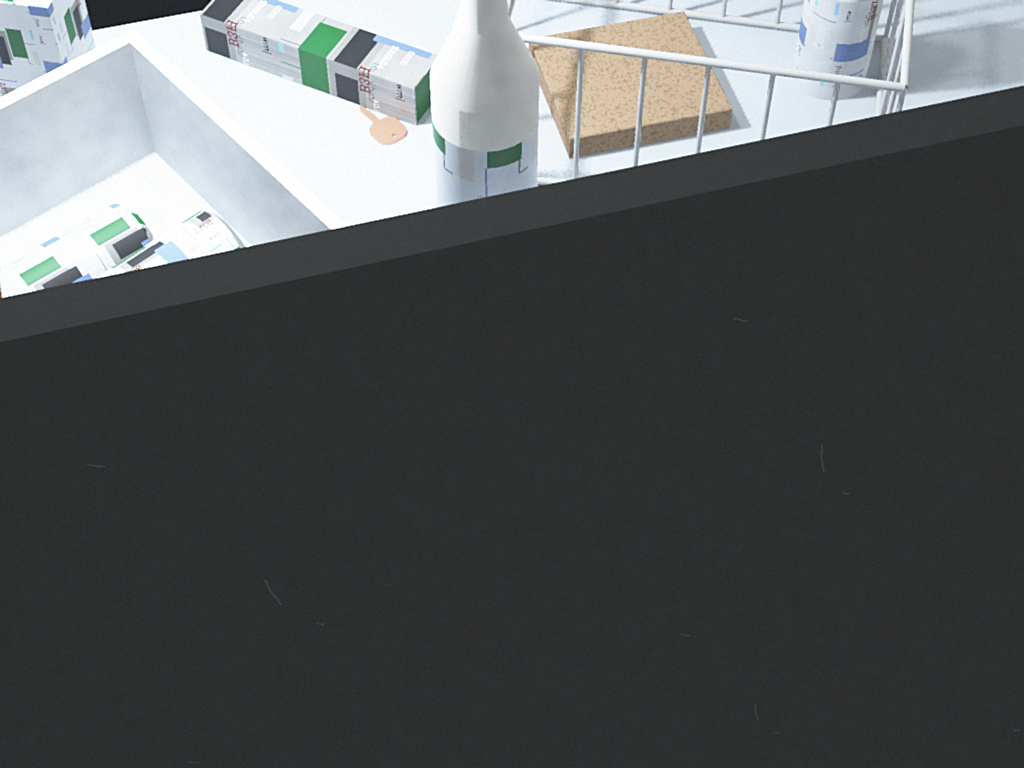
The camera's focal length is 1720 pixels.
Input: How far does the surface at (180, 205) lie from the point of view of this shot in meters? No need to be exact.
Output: Somewhere near 1.4 m.
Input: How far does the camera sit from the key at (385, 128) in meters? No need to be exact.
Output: Depth: 1.4 m.
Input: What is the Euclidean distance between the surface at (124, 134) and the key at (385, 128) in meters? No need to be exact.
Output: The distance is about 0.2 m.
